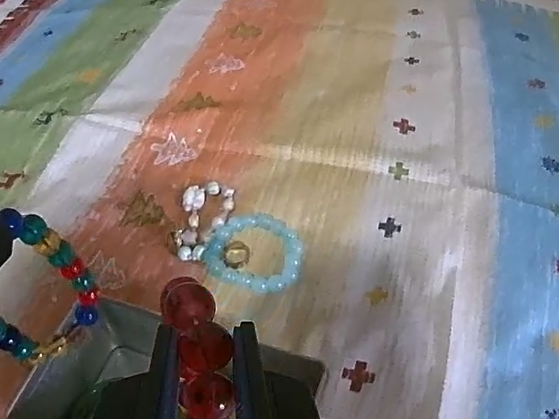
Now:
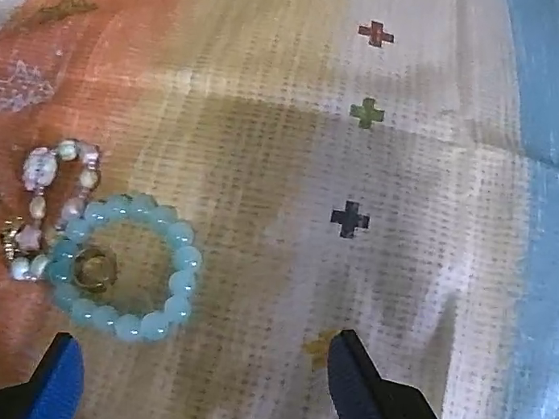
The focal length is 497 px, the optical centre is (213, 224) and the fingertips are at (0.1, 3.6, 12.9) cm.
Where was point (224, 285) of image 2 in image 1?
[316, 264]
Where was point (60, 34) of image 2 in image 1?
[199, 119]
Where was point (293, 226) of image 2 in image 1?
[356, 232]
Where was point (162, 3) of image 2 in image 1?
[266, 106]
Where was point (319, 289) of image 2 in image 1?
[372, 265]
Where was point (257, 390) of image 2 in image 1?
[338, 319]
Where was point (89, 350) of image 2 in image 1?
[233, 298]
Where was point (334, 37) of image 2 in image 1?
[377, 129]
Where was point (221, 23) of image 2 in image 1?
[305, 121]
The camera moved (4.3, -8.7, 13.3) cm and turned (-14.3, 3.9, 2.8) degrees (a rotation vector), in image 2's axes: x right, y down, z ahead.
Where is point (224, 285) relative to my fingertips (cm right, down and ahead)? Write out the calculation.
Match in image 1: (316, 264)
Lens distortion: small
With the camera's turn undone = (316, 264) rotated by (14.3, -3.9, -2.8) degrees = (281, 135)
Parallax in y = 135 - 285 = -150 px
Pixels from centre = 135 - 224 = -89 px
Depth = (focal length · move down - pixels from centre · move ahead) / parallax = (497 · (-8.7) - (-89) · 13.3) / (-150) = (-4323.9 - (-1183.7)) / (-150) = -3140.2 / (-150) = 20.9 cm
Right of the camera = (x - centre x) · depth / focal length = (224 - 213) · 20.9 / 497 = 0.5 cm
Down from the camera = (y - centre y) · depth / focal length = (285 - 224) · 20.9 / 497 = 2.6 cm
From the fingertips = (right, down, depth) - fingertips = (0.5, 2.6, 20.9) - (0.1, 3.6, 12.9) = (0.4, -1.0, 8.0) cm
Between the fingers? no
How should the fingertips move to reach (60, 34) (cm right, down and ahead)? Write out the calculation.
Match in image 1: (199, 119)
Lens distortion: too large to triangulate
Estimated depth ≈ 27.7 cm
Right of the camera ≈ -9.3 cm
Down from the camera ≈ -11.6 cm
From the fingertips = (right, down, depth) - fingertips = (-9.3, -11.6, 27.7) - (0.1, 3.6, 12.9) = (-9.4, -15.2, 14.8) cm
Between the fingers? no
